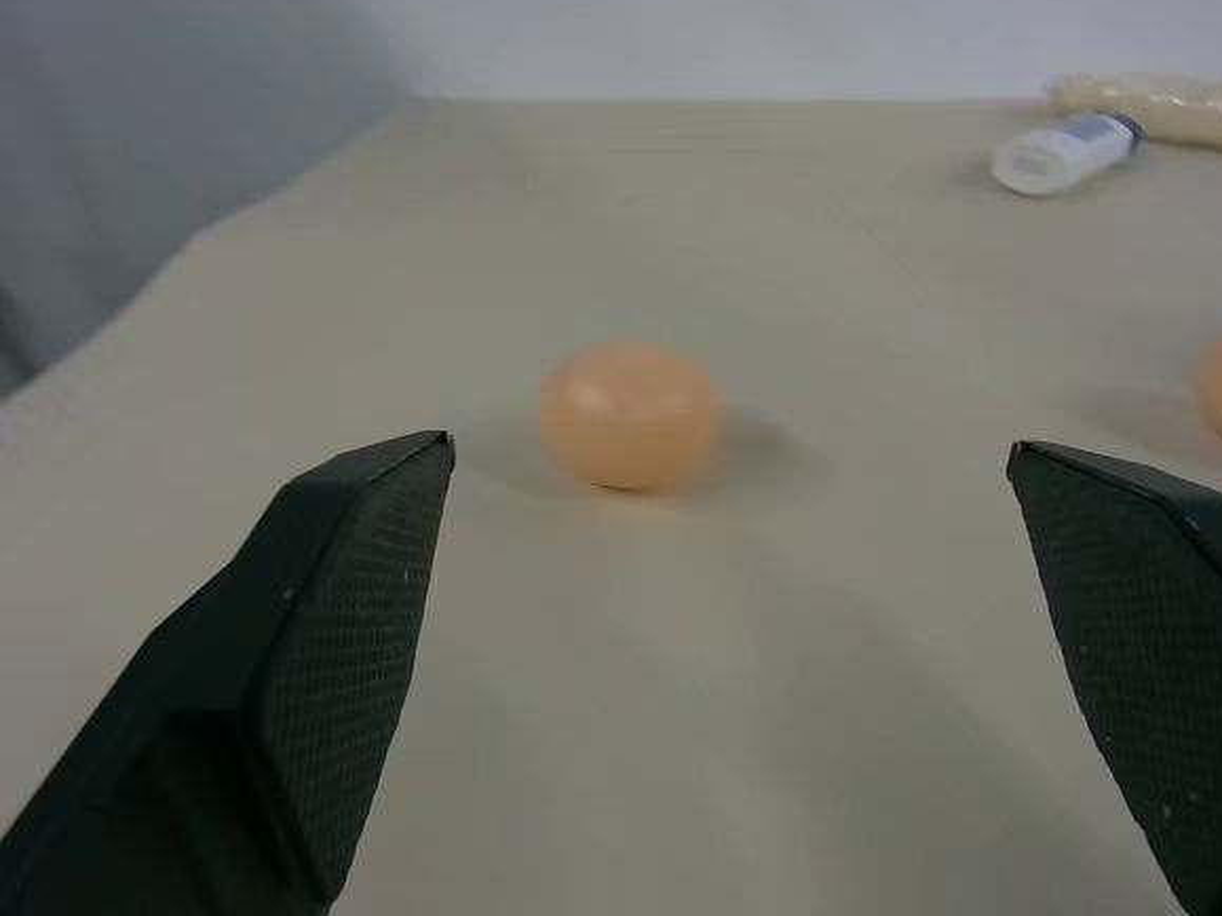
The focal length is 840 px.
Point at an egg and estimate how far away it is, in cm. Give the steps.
Location: (629, 414)
Opposite edges: (539, 415), (718, 415)
Size in the image = 718 - 539 = 179 px
True size: about 4.9 cm
Depth = focal length * true size / size in the image = 840 * 4.9 / 179 = 23.0 cm
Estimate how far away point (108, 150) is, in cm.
86.1
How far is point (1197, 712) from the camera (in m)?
0.07
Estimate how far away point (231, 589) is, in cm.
6.5
